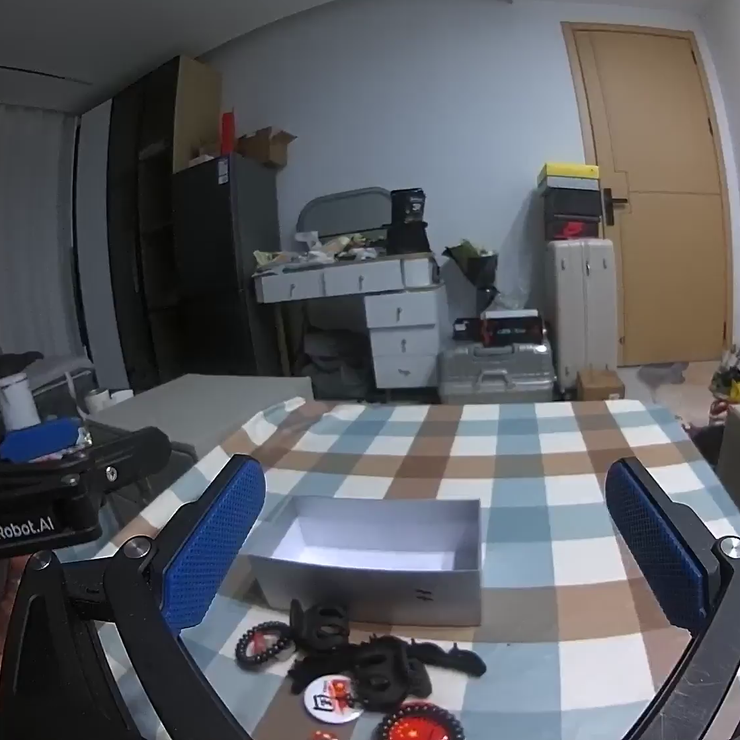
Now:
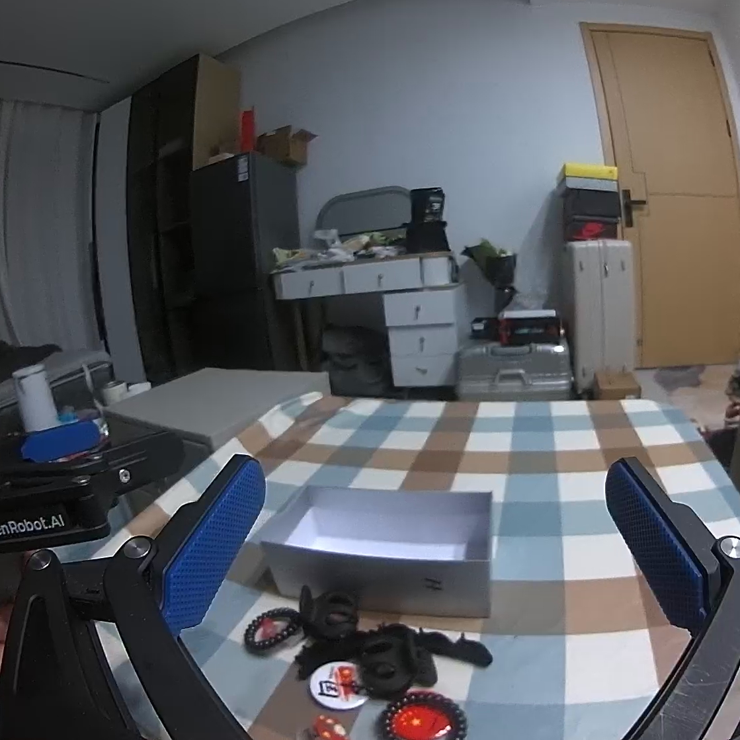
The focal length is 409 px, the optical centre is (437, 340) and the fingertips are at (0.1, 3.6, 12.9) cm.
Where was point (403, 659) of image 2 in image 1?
[397, 671]
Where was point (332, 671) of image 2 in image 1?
[325, 685]
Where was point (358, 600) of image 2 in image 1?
[348, 612]
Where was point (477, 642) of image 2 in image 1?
[469, 651]
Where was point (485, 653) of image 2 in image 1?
[478, 662]
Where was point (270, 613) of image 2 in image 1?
[261, 626]
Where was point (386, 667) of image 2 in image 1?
[380, 679]
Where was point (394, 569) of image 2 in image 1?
[383, 581]
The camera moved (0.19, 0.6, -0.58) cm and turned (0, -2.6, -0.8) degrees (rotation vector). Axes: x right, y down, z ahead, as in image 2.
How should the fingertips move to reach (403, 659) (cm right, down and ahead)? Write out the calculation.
Same point in image 1: (397, 671)
Lens distortion: too large to triangulate
Estimated depth ≈ 20.2 cm
Right of the camera ≈ -2.2 cm
Down from the camera ≈ 20.4 cm
Offset = (right, down, depth) − fingertips = (-2.2, 20.4, 20.2) − (0.1, 3.6, 12.9) = (-2.3, 16.8, 7.3) cm
Would the fingertips close on that exact spot? no
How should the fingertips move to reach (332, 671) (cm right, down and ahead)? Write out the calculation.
Same point in image 1: (325, 685)
Lens distortion: too large to triangulate
Estimated depth ≈ 20.5 cm
Right of the camera ≈ -7.3 cm
Down from the camera ≈ 22.7 cm
Offset = (right, down, depth) − fingertips = (-7.3, 22.7, 20.5) − (0.1, 3.6, 12.9) = (-7.4, 19.1, 7.6) cm
Would the fingertips close on that exact spot? no
